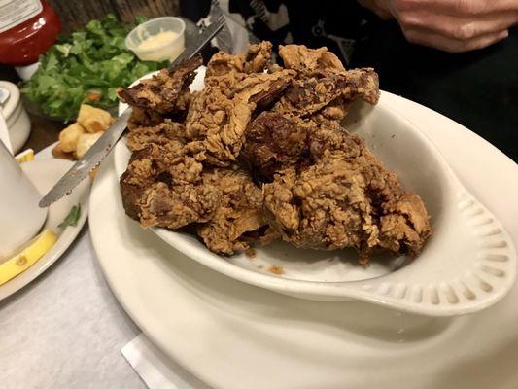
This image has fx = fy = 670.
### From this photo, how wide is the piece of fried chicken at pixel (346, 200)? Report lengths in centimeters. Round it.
6 centimetres

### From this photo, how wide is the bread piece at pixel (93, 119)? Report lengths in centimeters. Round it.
3 centimetres

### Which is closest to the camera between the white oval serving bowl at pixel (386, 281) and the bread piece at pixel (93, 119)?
the white oval serving bowl

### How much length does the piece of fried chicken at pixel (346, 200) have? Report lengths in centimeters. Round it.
9 centimetres

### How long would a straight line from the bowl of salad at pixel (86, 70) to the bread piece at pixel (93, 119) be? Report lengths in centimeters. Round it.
15 centimetres

